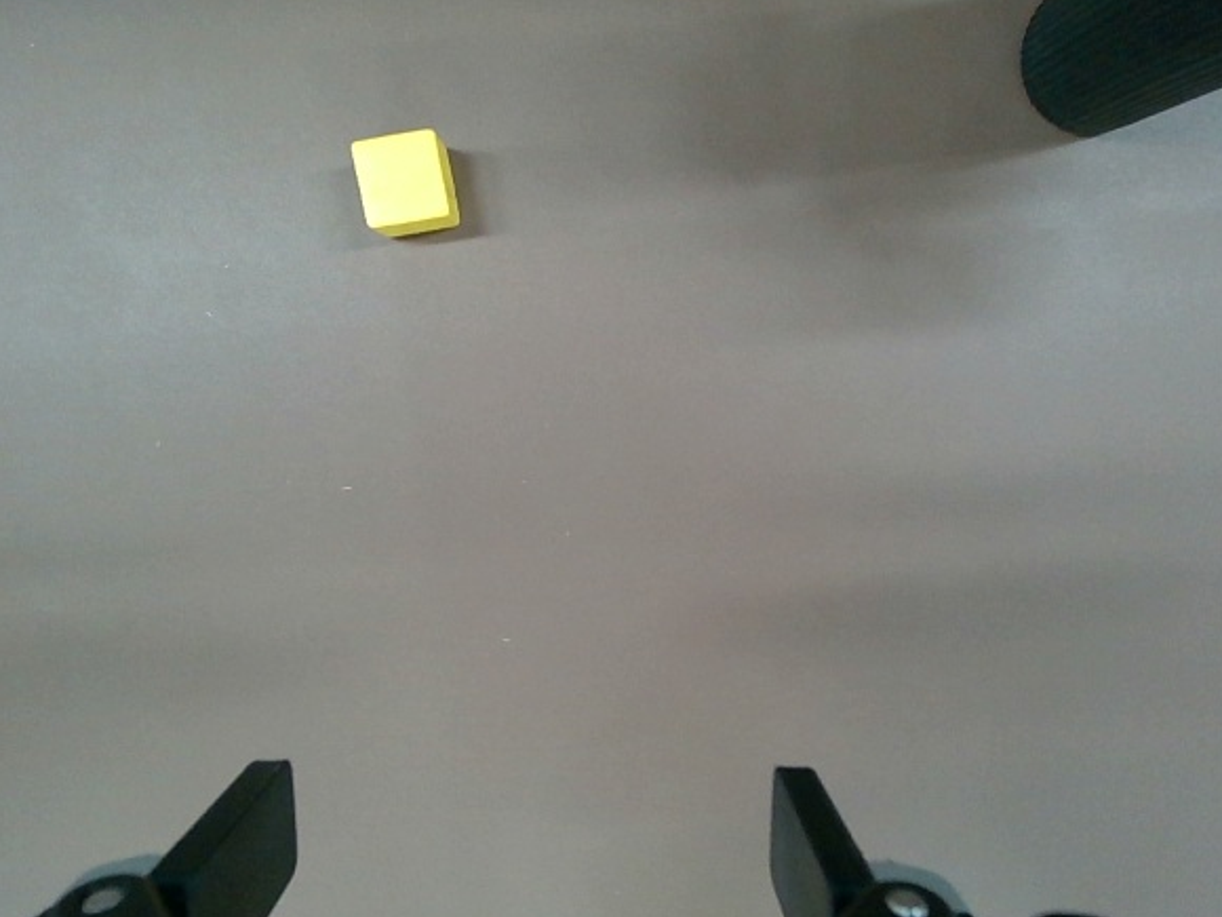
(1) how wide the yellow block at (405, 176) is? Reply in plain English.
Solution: 5.4 cm or so.
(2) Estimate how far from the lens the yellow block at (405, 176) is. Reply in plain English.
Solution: Estimated at 47.0 cm.
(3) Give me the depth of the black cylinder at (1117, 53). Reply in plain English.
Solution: Somewhere near 41.3 cm.
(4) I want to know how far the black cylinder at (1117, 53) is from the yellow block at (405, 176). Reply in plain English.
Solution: About 38.3 cm, straight-line.
